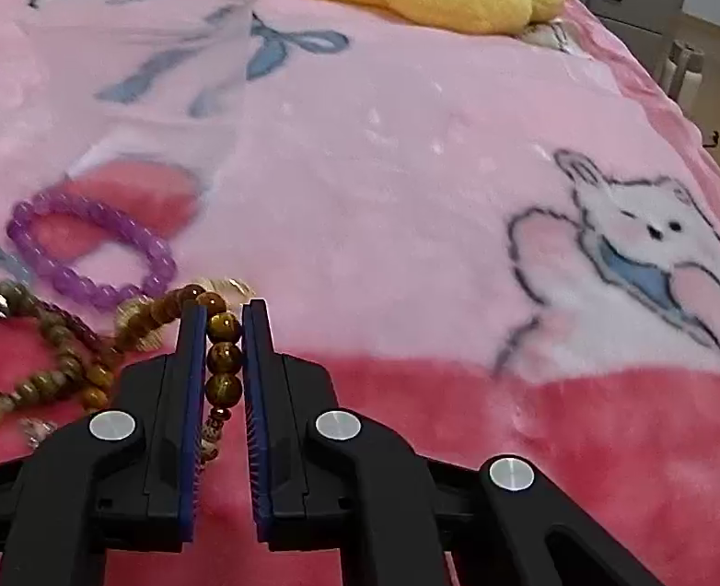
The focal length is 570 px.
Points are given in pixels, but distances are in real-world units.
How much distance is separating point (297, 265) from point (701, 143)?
446mm

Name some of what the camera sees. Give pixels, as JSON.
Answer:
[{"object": "amber bead bracelet", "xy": [221, 345]}]

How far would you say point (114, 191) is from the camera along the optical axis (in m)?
0.231

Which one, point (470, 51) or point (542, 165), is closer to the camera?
point (542, 165)

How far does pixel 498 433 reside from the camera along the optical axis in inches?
6.88

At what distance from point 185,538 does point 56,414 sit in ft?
0.327

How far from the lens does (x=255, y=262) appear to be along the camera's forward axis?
0.692 ft

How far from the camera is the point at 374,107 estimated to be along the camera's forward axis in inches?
12.59

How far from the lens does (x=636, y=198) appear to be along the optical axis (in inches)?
11.50

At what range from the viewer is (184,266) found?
0.204 metres

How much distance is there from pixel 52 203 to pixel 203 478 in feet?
0.478

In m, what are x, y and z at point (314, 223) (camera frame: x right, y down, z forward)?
(-0.019, -0.029, 0.231)

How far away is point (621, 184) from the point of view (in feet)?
0.985

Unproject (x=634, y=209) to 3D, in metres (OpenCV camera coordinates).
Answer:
(0.152, -0.037, 0.282)

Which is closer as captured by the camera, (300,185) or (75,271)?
(75,271)

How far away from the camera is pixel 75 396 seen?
15.6 cm

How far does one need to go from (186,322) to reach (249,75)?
268 mm

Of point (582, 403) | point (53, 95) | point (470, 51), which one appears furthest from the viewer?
point (470, 51)
